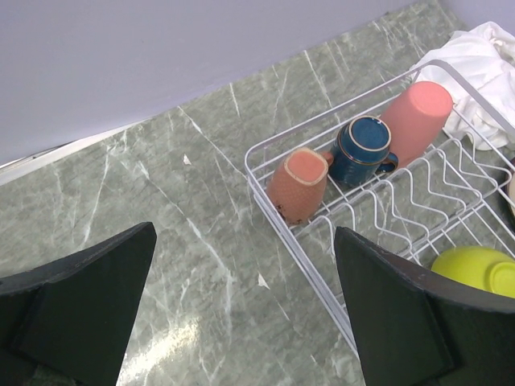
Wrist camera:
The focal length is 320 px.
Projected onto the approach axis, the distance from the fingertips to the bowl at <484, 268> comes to 7.8 centimetres.
